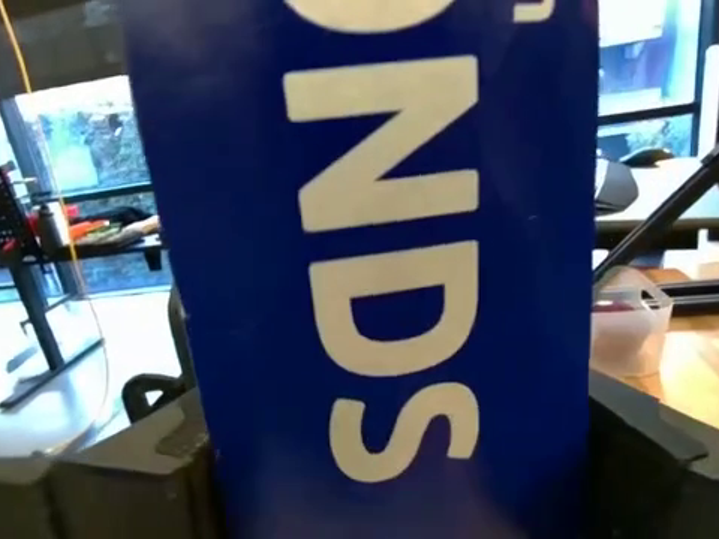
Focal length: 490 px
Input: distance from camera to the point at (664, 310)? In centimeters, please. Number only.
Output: 48
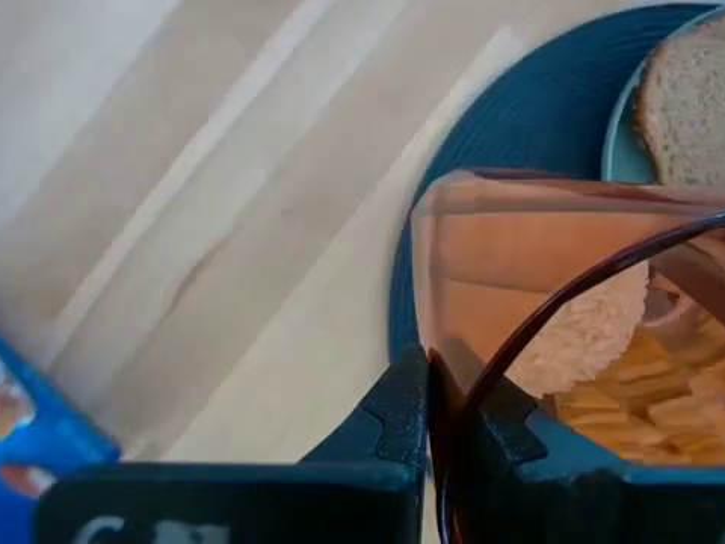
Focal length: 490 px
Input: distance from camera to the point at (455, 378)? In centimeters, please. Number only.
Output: 8
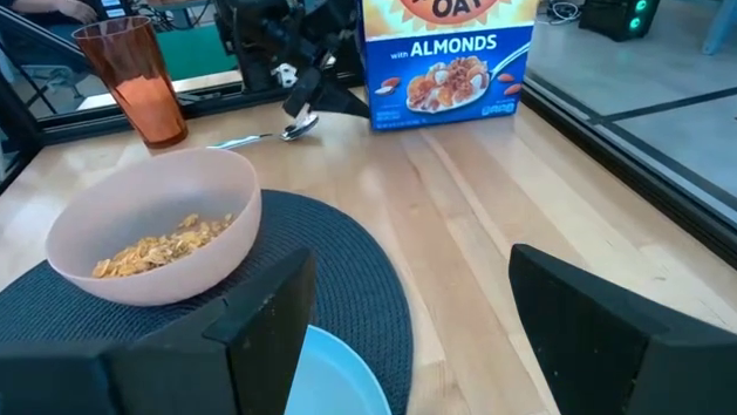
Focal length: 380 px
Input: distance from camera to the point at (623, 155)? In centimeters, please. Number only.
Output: 40
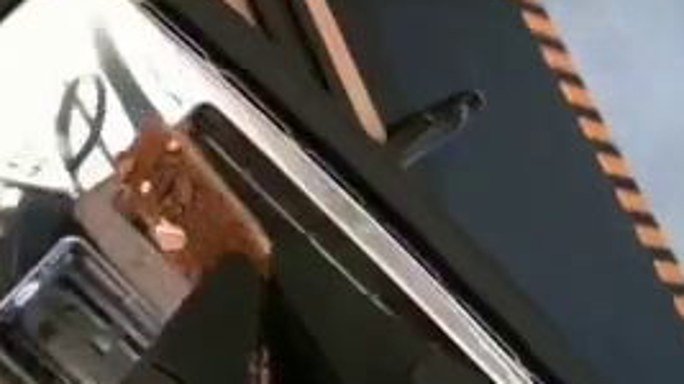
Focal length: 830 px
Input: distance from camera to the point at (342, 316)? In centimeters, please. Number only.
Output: 8
